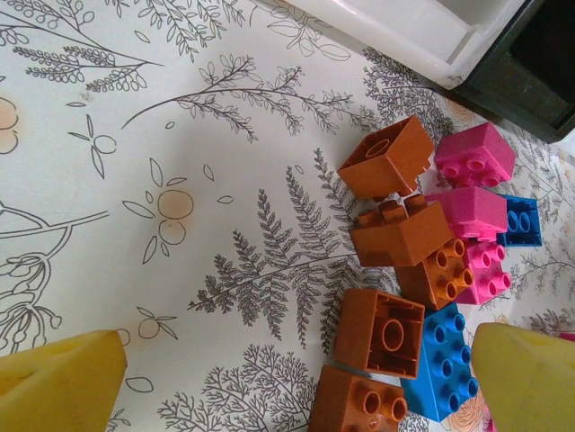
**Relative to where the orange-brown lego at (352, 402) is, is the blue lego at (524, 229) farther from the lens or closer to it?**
Farther

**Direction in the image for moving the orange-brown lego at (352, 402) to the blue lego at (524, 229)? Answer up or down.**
Up

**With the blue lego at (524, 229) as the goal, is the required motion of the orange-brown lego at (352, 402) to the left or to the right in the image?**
Right

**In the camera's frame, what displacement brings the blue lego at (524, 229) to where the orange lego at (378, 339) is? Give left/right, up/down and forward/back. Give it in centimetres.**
Left 11.6 centimeters, down 4.2 centimeters and back 8.2 centimeters

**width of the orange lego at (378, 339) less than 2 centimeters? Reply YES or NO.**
NO

